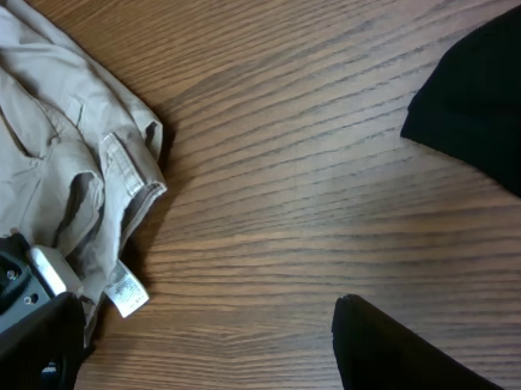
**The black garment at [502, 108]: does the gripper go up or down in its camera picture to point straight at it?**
Shift up, then it points at the black garment at [502, 108].

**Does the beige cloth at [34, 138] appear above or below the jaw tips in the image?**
The beige cloth at [34, 138] appears above the jaw tips in the image.

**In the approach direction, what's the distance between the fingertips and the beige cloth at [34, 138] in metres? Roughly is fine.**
That'd be 0.22 metres.

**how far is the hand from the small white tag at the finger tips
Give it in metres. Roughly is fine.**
I estimate 0.25 metres.

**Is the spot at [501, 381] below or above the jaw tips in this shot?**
In the shot, the spot at [501, 381] is below the jaw tips.

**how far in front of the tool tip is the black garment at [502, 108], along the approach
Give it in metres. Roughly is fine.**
That'd be 0.13 metres.

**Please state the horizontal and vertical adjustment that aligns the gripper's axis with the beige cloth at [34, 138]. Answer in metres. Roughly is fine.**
Aligning the claw with the beige cloth at [34, 138] in the gripper frame takes 0.14 metres left and 0.03 metres down.

